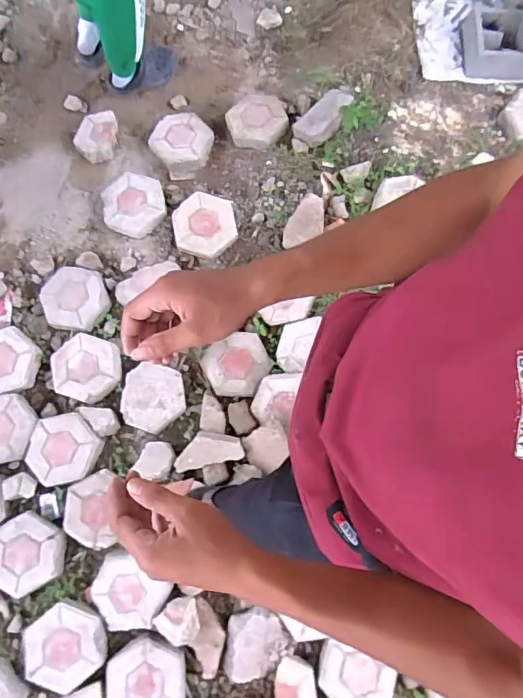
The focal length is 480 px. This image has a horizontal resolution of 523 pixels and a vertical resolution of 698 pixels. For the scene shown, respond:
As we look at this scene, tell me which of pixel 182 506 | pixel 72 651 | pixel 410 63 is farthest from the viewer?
pixel 410 63

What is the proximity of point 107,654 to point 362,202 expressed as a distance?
1.519 metres

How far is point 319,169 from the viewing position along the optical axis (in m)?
1.594

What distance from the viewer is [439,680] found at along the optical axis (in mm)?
359

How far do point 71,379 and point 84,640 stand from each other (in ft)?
2.345

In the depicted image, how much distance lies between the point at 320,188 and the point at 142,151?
0.631 meters

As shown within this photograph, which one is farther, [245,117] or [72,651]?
[245,117]

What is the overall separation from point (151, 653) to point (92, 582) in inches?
9.92

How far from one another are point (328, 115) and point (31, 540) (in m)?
1.606

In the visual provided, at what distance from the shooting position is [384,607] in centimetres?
38.1

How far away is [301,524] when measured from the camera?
0.590m

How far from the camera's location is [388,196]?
5.019 ft

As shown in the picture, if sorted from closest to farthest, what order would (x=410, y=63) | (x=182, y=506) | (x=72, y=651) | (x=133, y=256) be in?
(x=182, y=506)
(x=72, y=651)
(x=133, y=256)
(x=410, y=63)

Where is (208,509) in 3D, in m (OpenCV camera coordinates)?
(-0.044, 0.133, 0.396)

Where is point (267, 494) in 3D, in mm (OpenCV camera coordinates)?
(8, 200, 656)

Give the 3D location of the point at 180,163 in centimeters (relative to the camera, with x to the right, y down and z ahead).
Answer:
(-27.8, -63.1, 163.4)

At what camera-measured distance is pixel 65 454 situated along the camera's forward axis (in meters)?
1.406

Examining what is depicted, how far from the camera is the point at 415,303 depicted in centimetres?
32.0

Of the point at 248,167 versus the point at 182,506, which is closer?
the point at 182,506

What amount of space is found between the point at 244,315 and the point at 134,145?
1.453 metres

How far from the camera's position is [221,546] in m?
0.388

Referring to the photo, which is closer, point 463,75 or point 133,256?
point 133,256

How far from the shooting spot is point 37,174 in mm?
1613
